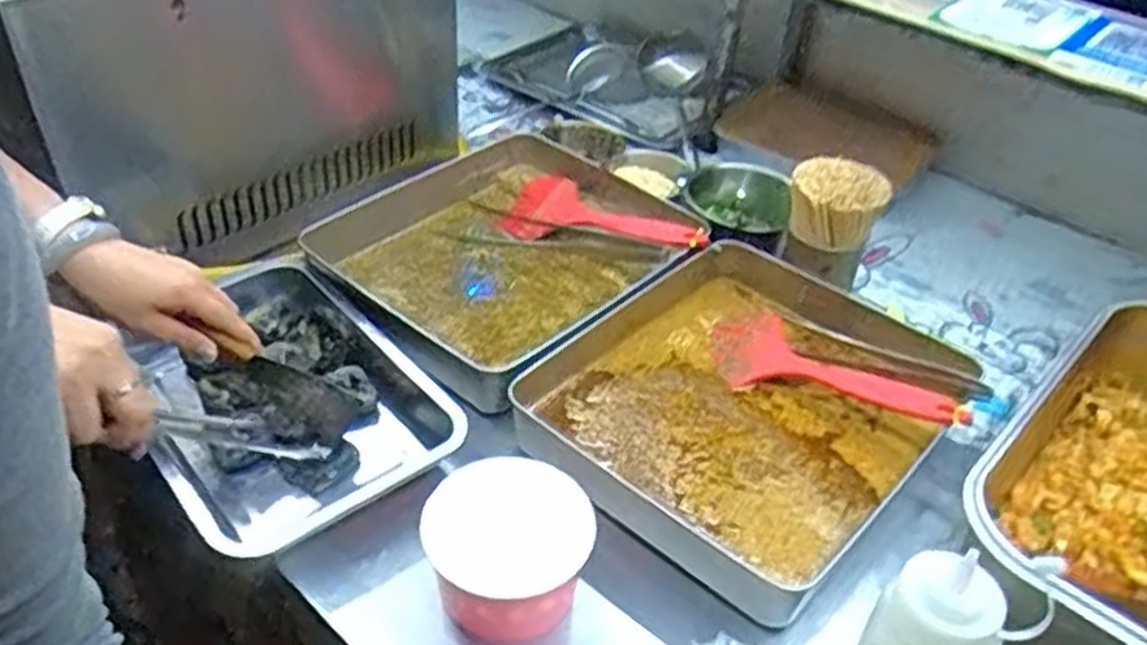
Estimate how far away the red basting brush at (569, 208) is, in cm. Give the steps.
Edges: (500, 223), (707, 234)
Physical size across the view ≈ 22.1 cm
Size in pixels = √((707 − 500)² + (234 − 223)²) = 207 px
Focal length ≈ 900 px
Distance from the camera = focal length × physical size / size in pixels = 900 × 22.1 / 207 = 96.1 cm
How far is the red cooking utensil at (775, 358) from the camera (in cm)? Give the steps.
Edges: (717, 368), (972, 411)
Physical size across the view ≈ 22.7 cm
Size in pixels = √((972 − 717)² + (411 − 368)²) = 259 px
Distance from the camera = focal length × physical size / size in pixels = 900 × 22.7 / 259 = 78.9 cm
